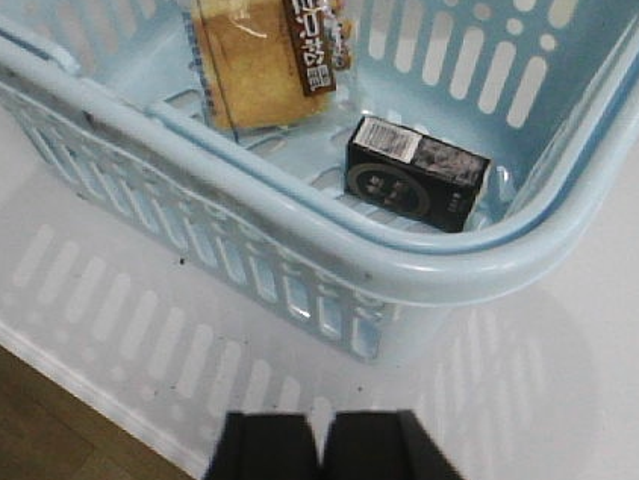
farther of the point at (x=403, y=342) and the point at (x=527, y=90):
the point at (x=527, y=90)
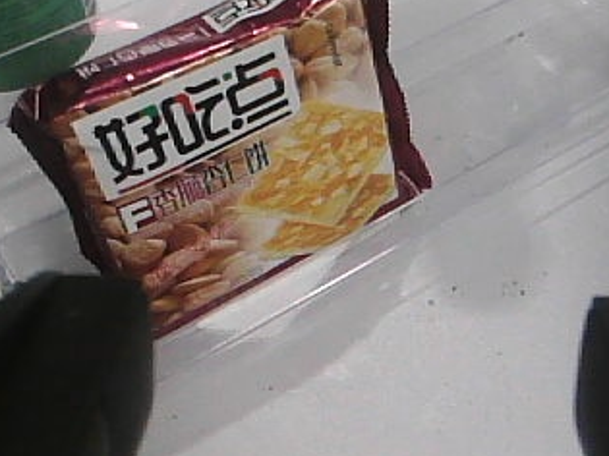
farther of the point at (x=78, y=41) and the point at (x=493, y=377):
the point at (x=493, y=377)
